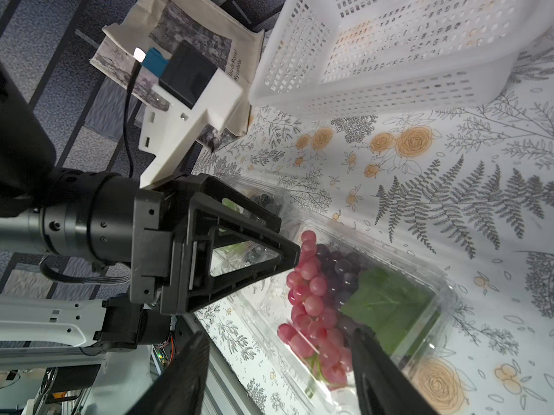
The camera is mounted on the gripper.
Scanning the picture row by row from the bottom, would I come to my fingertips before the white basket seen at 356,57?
Yes.

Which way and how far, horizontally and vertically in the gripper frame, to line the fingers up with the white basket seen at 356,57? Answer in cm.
It's 12.9 cm to the right and 12.7 cm up.

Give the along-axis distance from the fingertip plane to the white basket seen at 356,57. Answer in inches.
15.6 in or so.

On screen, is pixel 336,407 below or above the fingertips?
In the picture, pixel 336,407 is below the fingertips.

